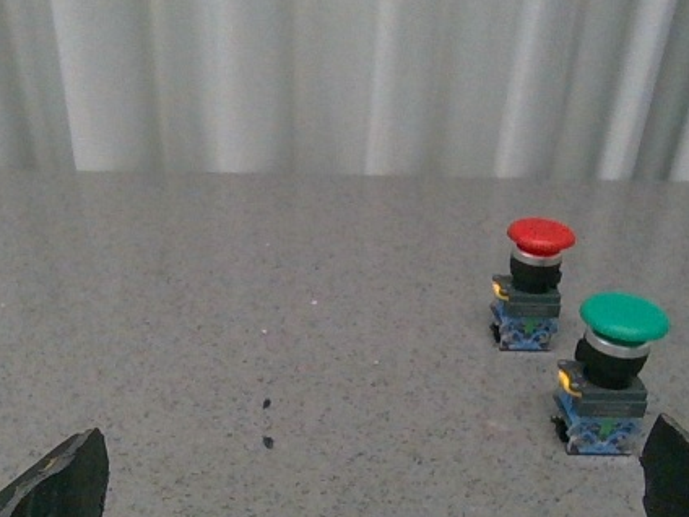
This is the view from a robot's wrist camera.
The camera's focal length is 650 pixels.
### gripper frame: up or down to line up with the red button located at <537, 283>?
Down

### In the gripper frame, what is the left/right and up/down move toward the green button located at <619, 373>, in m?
Right: 0.135 meters, then down: 0.103 meters

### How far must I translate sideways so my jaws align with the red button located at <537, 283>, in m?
Right: 0.127 meters

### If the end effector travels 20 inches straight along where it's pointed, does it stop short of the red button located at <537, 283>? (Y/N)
N

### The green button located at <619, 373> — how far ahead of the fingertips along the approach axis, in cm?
~16.3 centimeters

